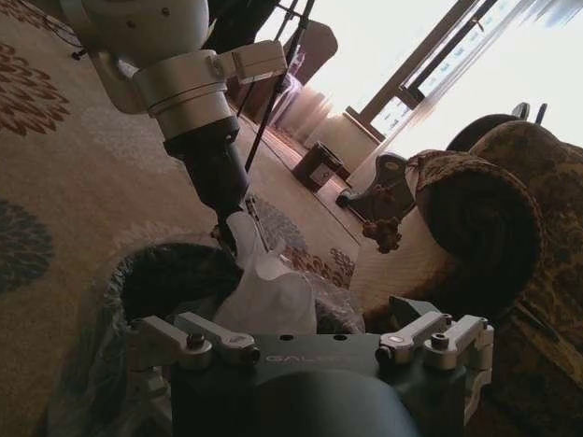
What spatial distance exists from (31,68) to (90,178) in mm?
548

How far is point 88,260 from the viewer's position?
28.65 inches

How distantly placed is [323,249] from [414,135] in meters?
1.951

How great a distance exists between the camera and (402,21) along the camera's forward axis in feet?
10.242

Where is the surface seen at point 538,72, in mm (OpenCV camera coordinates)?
(1935, -1147, 2867)

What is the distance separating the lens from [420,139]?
3177 mm

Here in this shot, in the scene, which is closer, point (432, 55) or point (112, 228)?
point (112, 228)

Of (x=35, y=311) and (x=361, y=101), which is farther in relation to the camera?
(x=361, y=101)

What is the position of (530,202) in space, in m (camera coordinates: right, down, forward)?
(0.503, -0.035, 0.771)

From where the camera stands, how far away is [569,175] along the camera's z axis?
4.210ft

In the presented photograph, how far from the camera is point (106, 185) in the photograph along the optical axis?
0.958 m

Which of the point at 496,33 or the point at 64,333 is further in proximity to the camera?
the point at 496,33

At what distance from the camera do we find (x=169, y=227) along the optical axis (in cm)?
100.4

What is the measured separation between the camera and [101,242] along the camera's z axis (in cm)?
78.8

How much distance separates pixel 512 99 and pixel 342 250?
2.173 metres

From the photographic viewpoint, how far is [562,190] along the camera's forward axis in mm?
1284

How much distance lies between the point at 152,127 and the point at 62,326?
1029 millimetres
